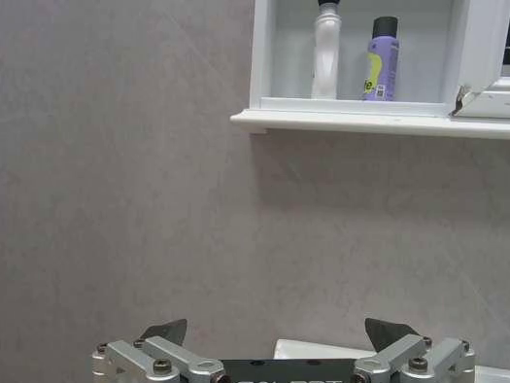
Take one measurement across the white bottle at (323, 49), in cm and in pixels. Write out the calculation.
True size ≈ 3.4 cm
Edges: (315, 49), (338, 50)
Size in pixels = √((338 − 315)² + (50 − 49)²) = 23 px
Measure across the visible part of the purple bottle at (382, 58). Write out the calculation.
True size ≈ 4.2 cm
Edges: (368, 57), (398, 60)
Size in pixels = √((398 − 368)² + (60 − 57)²) = 30 px
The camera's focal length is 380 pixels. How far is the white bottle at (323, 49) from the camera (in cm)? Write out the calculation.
Distance = focal length × true size ÷ size in pixels = 380 × 3.4 ÷ 23 = 56.2 cm
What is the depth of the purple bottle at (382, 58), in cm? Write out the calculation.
Distance = focal length × true size ÷ size in pixels = 380 × 4.2 ÷ 30 = 53.2 cm
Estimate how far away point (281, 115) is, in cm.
53.0
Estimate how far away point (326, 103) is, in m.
0.529
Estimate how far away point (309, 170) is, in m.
0.641
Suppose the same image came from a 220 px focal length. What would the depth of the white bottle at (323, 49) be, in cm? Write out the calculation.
Distance = focal length × true size ÷ size in pixels = 220 × 3.4 ÷ 23 = 32.5 cm
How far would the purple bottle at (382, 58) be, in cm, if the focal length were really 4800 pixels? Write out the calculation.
Distance = focal length × true size ÷ size in pixels = 4800 × 4.2 ÷ 30 = 672.0 cm
